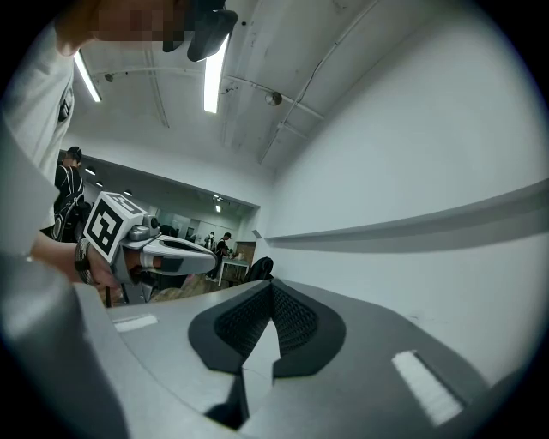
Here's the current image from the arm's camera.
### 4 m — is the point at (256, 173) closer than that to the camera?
yes

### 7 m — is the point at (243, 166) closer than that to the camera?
yes

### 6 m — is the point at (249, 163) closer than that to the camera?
yes

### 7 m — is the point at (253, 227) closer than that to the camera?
yes

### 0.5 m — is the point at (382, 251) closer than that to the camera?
no

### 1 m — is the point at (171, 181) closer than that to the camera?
no

